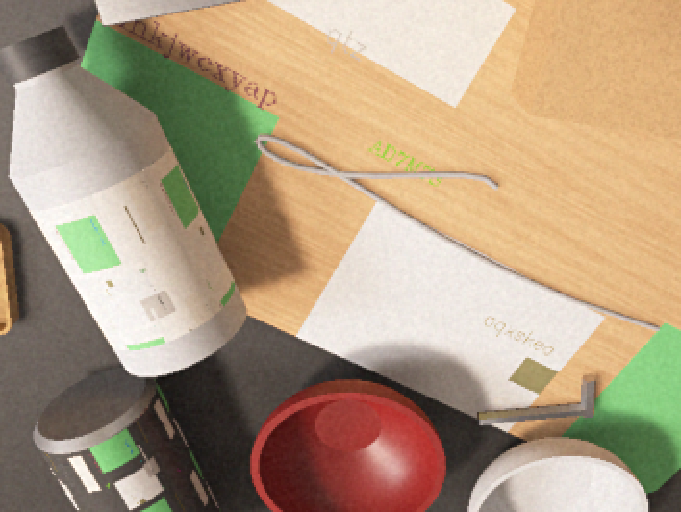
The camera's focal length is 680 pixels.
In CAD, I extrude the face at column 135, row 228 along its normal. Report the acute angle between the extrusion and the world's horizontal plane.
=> roughly 60°
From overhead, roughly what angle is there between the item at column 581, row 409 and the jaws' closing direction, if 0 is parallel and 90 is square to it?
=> roughly 7°
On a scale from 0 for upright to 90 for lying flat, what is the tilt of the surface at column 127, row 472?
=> roughly 59°
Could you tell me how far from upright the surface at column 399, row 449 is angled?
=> roughly 53°
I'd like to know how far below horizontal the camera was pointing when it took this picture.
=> roughly 64°
